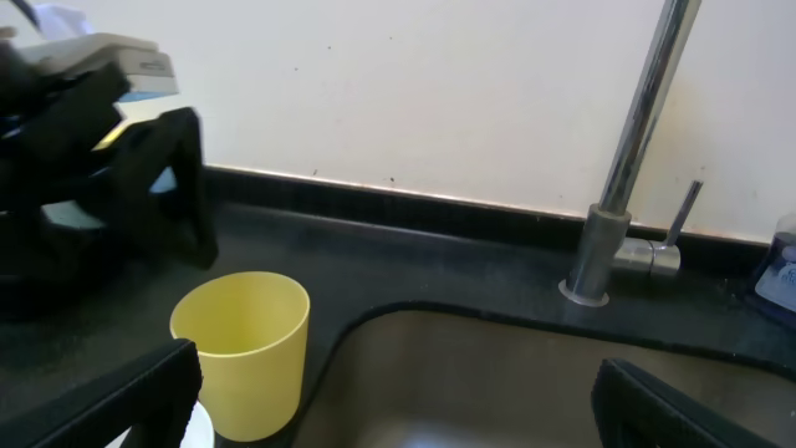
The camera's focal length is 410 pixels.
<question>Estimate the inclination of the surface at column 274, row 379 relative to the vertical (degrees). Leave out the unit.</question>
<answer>3</answer>
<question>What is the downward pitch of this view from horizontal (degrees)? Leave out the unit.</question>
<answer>27</answer>
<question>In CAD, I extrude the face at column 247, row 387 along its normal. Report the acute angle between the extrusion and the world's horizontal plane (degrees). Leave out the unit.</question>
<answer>2</answer>
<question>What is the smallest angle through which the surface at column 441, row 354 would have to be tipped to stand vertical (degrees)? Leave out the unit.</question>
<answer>80</answer>
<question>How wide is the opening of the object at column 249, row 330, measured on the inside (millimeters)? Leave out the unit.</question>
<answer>68</answer>
